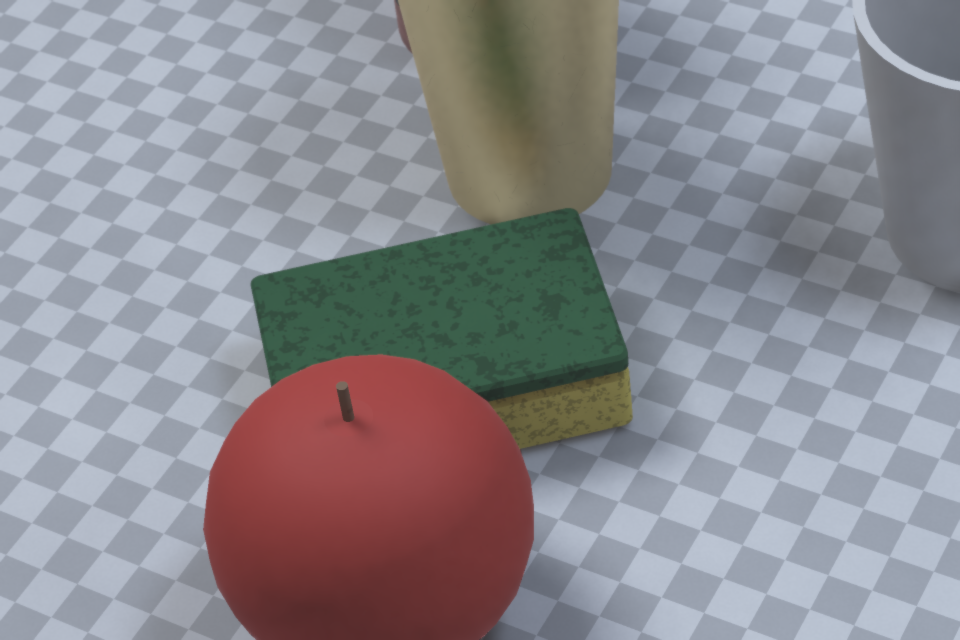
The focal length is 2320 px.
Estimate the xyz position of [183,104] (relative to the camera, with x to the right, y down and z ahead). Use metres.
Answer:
(-0.086, -0.063, 0.676)

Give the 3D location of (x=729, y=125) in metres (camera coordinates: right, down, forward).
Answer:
(0.070, -0.054, 0.647)

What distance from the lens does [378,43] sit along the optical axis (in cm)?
68.7

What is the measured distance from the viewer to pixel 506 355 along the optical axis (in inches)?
21.97

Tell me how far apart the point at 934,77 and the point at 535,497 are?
13.7 centimetres

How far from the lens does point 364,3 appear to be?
70.1cm

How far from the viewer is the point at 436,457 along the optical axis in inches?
19.27

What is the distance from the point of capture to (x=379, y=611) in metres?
0.485

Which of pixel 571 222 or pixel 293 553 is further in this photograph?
pixel 571 222

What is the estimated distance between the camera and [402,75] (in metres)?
0.676

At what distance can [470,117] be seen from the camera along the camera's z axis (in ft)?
1.956

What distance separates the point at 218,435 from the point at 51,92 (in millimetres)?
152

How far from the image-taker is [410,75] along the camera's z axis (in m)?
0.675

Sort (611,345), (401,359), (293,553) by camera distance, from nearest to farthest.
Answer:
(293,553), (401,359), (611,345)

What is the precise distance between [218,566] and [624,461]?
0.113 metres

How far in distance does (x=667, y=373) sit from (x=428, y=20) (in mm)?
107

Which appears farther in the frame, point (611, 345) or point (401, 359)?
point (611, 345)
